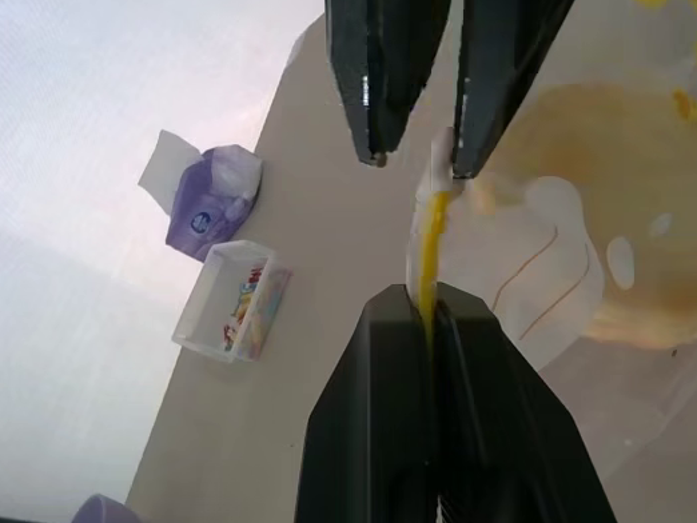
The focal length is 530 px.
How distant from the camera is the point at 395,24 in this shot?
8.0cm

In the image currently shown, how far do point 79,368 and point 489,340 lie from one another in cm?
87.3

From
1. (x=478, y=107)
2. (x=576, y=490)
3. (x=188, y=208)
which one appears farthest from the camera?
(x=188, y=208)

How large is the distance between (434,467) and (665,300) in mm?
116

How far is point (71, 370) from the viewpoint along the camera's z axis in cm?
81.2

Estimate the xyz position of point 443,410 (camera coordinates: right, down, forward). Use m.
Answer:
(0.013, 0.020, 0.070)

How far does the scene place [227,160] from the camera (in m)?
0.69

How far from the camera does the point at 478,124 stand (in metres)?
0.08

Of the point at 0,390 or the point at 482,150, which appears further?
the point at 0,390

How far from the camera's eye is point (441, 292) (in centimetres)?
8.3

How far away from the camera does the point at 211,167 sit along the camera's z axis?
26.82 inches

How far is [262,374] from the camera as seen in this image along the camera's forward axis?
0.47 metres

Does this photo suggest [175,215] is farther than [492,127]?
Yes

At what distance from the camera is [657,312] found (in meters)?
0.15

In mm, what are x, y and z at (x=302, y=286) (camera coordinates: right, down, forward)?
(-41, 22, 474)

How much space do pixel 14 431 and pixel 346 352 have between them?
2.964 ft

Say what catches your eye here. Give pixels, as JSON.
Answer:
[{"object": "clear plastic bag", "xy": [686, 14]}]

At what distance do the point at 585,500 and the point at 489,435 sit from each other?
0.01 metres
